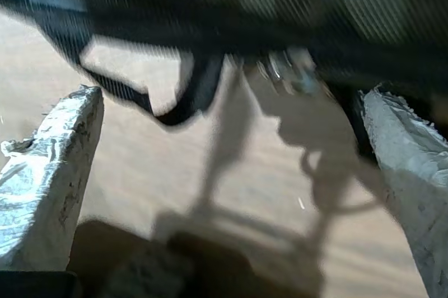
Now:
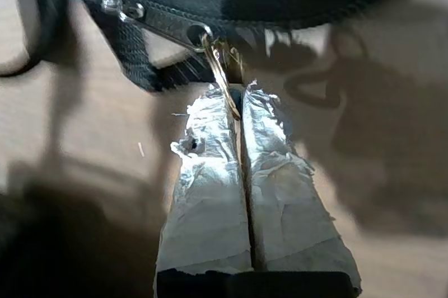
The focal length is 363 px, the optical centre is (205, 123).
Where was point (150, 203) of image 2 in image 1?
[303, 260]
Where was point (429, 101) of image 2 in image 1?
out of view
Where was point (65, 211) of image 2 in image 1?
[209, 262]
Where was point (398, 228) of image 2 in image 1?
out of view
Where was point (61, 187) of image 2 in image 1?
[208, 238]
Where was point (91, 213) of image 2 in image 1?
[236, 266]
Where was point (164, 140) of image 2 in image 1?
[327, 196]
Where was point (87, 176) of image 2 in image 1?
[237, 229]
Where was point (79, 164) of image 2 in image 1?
[230, 217]
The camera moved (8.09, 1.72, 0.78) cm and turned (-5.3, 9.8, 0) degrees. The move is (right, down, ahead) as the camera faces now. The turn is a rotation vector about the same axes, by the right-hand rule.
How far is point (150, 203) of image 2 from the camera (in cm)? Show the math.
In image 1: (303, 260)
Lens distortion: small
Corrected for the turn = (303, 260) rotated by (5.3, -9.8, 0) degrees = (237, 219)
Parallax in x = 237 − 150 = 87 px
Pixels from centre = 237 − 205 = 32 px
Depth = (focal length × move right − pixels from centre × move ahead) / parallax = (363 × 8.09 − 32 × 0.78) / 87 = (2936.67 − 24.96) / 87 = 2911.71 / 87 = 33.5 cm
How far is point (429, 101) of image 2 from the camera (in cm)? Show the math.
In image 1: out of view, so can't triangulate
Depth ≈ 25.1 cm
